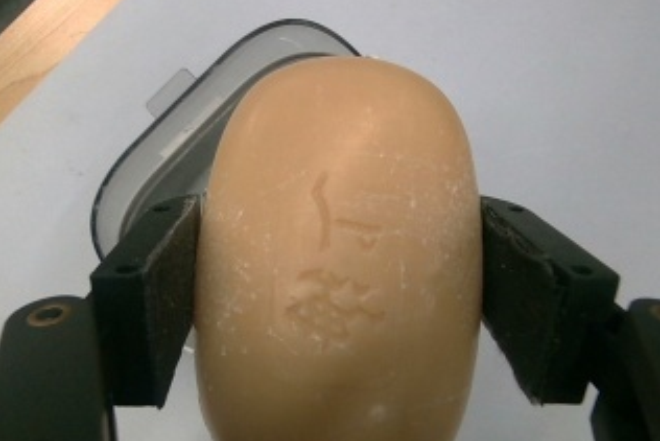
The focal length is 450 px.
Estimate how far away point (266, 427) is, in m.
0.082
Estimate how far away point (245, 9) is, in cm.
23.7
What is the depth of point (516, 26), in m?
0.221
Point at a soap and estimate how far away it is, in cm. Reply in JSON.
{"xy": [337, 281], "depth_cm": 8.1}
